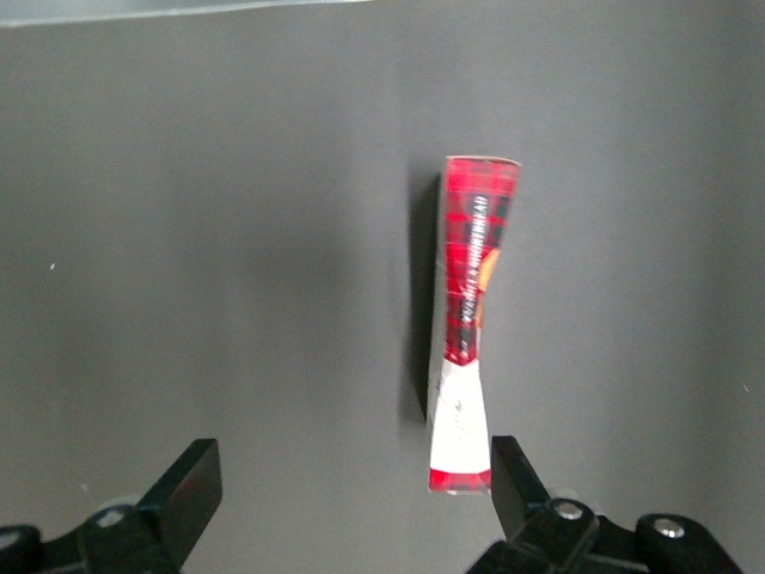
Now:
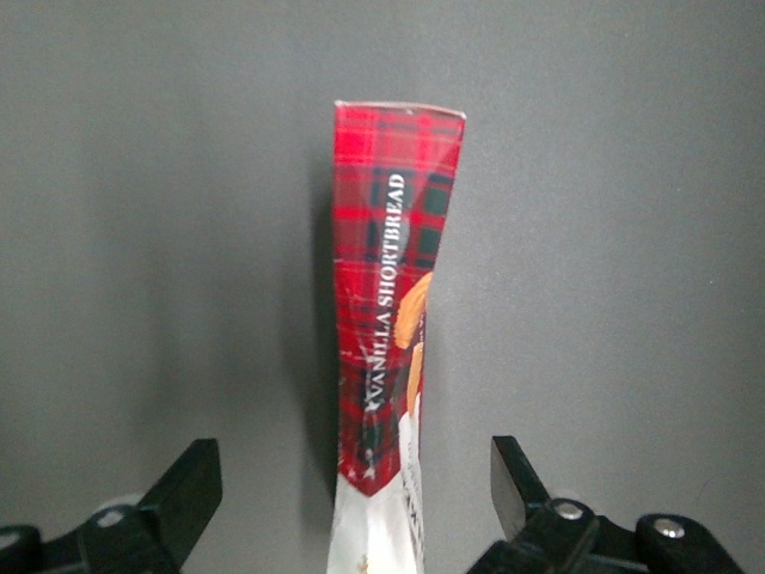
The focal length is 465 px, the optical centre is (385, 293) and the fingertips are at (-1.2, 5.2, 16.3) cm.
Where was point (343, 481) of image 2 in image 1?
[446, 361]
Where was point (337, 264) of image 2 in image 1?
[448, 245]
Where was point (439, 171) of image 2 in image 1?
[504, 195]
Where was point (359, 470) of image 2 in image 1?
[457, 353]
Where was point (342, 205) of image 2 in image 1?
[451, 213]
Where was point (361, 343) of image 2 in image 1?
[458, 288]
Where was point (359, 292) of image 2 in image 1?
[459, 259]
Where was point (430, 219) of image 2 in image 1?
[496, 220]
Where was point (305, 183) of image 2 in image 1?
[404, 186]
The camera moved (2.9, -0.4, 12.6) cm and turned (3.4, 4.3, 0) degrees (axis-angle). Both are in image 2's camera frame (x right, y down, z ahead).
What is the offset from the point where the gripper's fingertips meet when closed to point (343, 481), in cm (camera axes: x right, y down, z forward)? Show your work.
In image 1: (446, 361)
Lens distortion: small
With the camera's turn undone = (446, 361) rotated by (-3.4, -4.3, 0) degrees = (411, 389)
Parallax in y = 389 − 481 = -92 px
Pixels from centre = 389 − 293 = 96 px
Depth = (focal length × move down − pixels from centre × move ahead) ÷ parallax = (465 × (-0.4) − 96 × 12.6) ÷ (-92) = (-186 − 1209.6) ÷ (-92) = -1395.6 ÷ (-92) = 15.2 cm
Right of the camera = (x − centre x) × depth ÷ focal length = (343 − 385) × 15.2 ÷ 465 = -1.4 cm
Down from the camera = (y − centre y) × depth ÷ focal length = (481 − 293) × 15.2 ÷ 465 = 6.1 cm
From the fingertips = (right, down, depth) − fingertips = (-1.4, 6.1, 15.2) − (-1.2, 5.2, 16.3) = (-0.2, 0.9, -1.1) cm
Between the fingers? yes
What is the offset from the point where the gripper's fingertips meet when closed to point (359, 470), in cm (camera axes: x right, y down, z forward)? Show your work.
In image 1: (457, 353)
Lens distortion: small
With the camera's turn undone = (457, 353) rotated by (-3.4, -4.3, 0) degrees = (422, 381)
Parallax in y = 381 − 470 = -89 px
Pixels from centre = 381 − 293 = 88 px
Depth = (focal length × move down − pixels from centre × move ahead) ÷ parallax = (465 × (-0.4) − 88 × 12.6) ÷ (-89) = (-186 − 1108.8) ÷ (-89) = -1294.8 ÷ (-89) = 14.5 cm
Right of the camera = (x − centre x) × depth ÷ focal length = (359 − 385) × 14.5 ÷ 465 = -0.8 cm
Down from the camera = (y − centre y) × depth ÷ focal length = (470 − 293) × 14.5 ÷ 465 = 5.5 cm
From the fingertips = (right, down, depth) − fingertips = (-0.8, 5.5, 14.5) − (-1.2, 5.2, 16.3) = (0.4, 0.3, -1.8) cm
Between the fingers? yes
